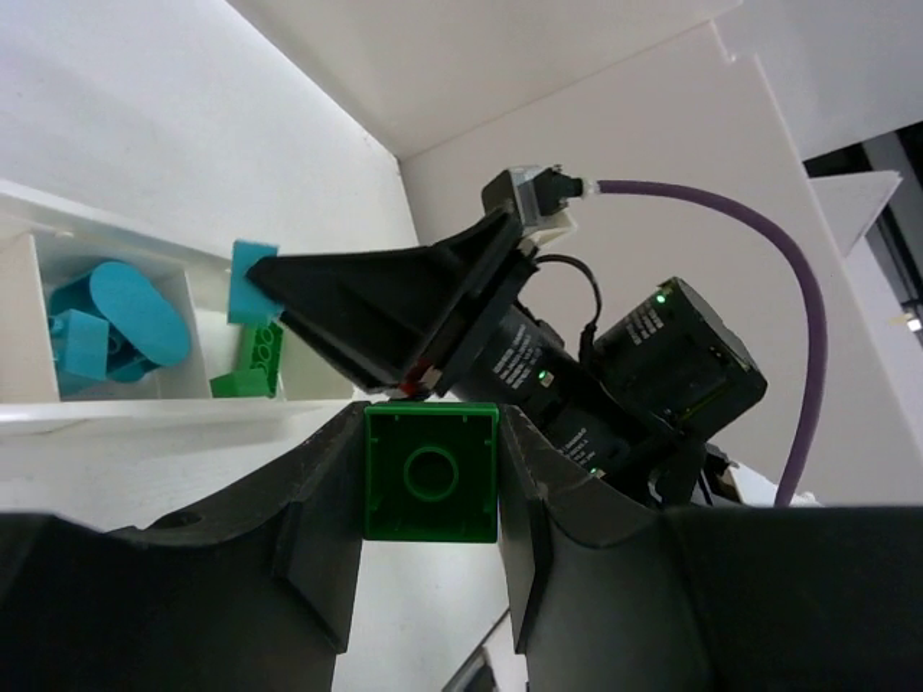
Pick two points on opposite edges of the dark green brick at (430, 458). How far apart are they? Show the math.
Physical span ≈ 3.1 cm
Edge pixels: (429, 541), (432, 405)
Apparent span = √((432 - 429)² + (541 - 405)²) = 136 px
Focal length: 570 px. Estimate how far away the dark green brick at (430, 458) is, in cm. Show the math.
Distance from the camera = focal length × physical span / apparent span = 570 × 3.1 / 136 = 13.0 cm
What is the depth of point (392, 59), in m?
0.728
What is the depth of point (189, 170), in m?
0.422
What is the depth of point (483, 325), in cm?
26.0
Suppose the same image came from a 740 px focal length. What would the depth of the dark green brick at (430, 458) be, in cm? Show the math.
Distance from the camera = focal length × physical span / apparent span = 740 × 3.1 / 136 = 16.9 cm
